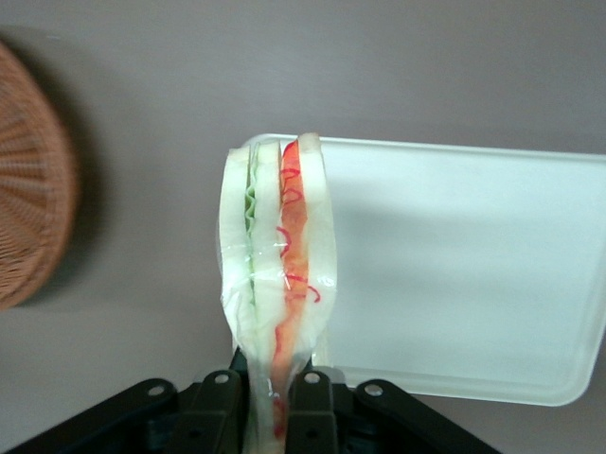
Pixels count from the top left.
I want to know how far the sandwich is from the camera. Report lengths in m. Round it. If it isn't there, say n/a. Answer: Approx. 0.13m.
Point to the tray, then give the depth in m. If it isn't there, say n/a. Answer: (454, 274), 0.37m
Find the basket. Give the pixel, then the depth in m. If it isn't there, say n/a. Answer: (33, 189), 0.37m
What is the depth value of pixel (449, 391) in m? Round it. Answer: Approx. 0.41m.
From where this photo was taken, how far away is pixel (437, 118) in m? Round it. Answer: Approx. 0.34m.
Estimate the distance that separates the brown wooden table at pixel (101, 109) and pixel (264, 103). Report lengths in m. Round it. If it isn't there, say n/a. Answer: n/a
